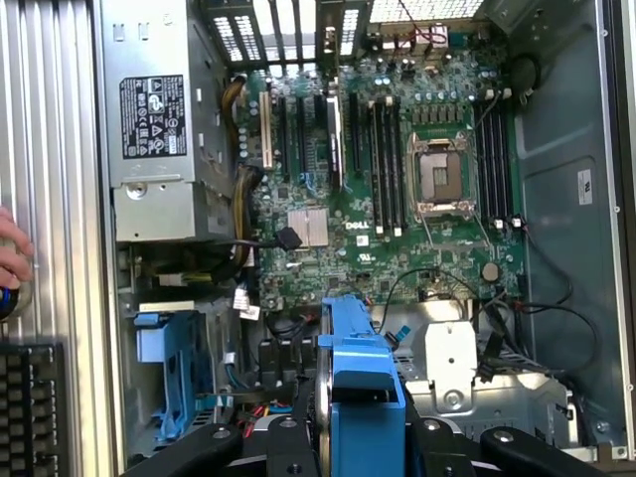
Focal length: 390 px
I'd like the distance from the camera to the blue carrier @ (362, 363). Roughly 118 mm from the viewpoint.
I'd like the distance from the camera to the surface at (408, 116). Roughly 455 mm from the viewpoint.
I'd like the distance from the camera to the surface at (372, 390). Roughly 115 mm from the viewpoint.
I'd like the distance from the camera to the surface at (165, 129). Roughly 306 mm from the viewpoint.
